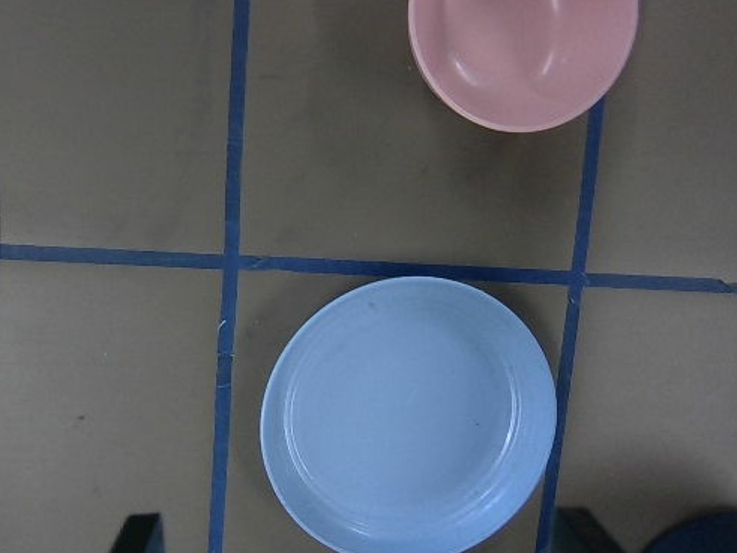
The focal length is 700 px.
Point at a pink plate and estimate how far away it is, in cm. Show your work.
Position in the image: (524, 6)
Edge pixels: (410, 26), (635, 26)
Apparent size = 635 - 410 = 225 px
Actual size ~ 13.3 cm
Depth = focal length * actual size / apparent size = 700 * 13.3 / 225 = 41.4 cm
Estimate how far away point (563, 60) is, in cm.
43.7
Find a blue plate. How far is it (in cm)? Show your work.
Position in the image: (410, 401)
Edge pixels: (261, 420), (554, 420)
Apparent size = 554 - 261 = 293 px
Actual size ~ 19.8 cm
Depth = focal length * actual size / apparent size = 700 * 19.8 / 293 = 47.3 cm
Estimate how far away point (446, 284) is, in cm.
45.7
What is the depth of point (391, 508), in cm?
49.5
